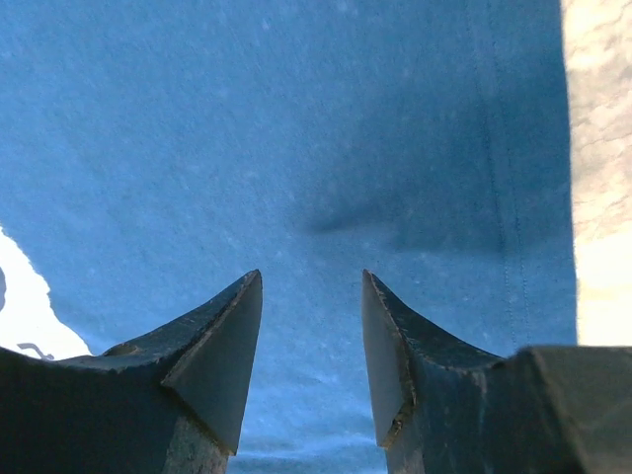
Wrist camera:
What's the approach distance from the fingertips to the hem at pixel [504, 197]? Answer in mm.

25 mm

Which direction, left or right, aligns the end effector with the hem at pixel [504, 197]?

right

